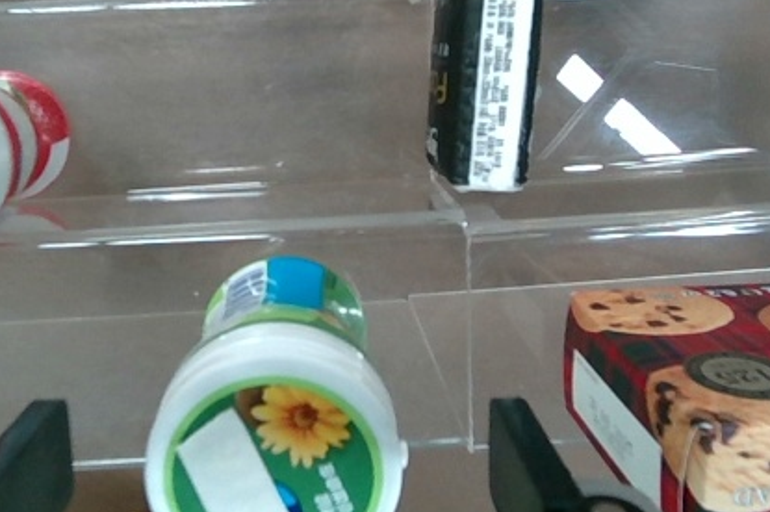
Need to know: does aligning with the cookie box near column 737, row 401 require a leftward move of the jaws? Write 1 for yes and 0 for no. 0
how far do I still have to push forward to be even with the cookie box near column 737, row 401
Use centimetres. 0.5 centimetres
